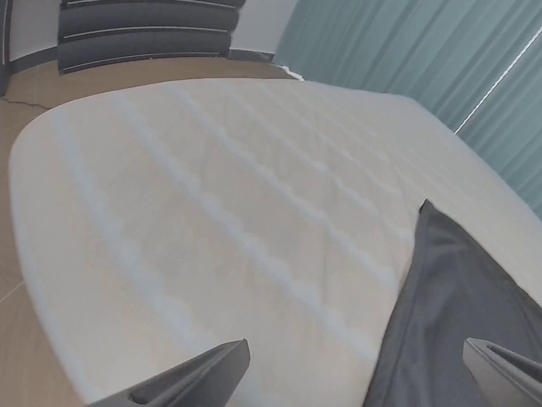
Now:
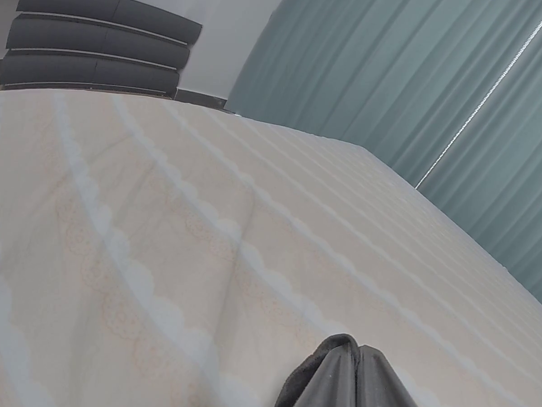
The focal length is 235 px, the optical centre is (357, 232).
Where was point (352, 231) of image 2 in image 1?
[425, 163]
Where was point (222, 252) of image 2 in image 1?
[388, 167]
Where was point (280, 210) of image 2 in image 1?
[395, 151]
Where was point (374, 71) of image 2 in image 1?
[416, 25]
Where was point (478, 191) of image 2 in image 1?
[510, 138]
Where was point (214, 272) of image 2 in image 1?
[390, 174]
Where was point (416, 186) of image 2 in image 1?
[456, 131]
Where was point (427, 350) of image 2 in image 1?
[465, 217]
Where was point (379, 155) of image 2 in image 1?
[422, 102]
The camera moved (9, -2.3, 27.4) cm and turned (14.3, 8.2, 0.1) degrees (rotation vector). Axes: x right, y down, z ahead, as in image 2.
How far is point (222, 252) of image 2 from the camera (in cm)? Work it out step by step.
Same point in image 1: (388, 167)
Lens distortion: too large to triangulate
Depth by eye ≈ 14.8 cm
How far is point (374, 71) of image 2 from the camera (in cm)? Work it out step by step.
Same point in image 1: (416, 25)
Lens distortion: too large to triangulate
Depth by eye ≈ 128.2 cm
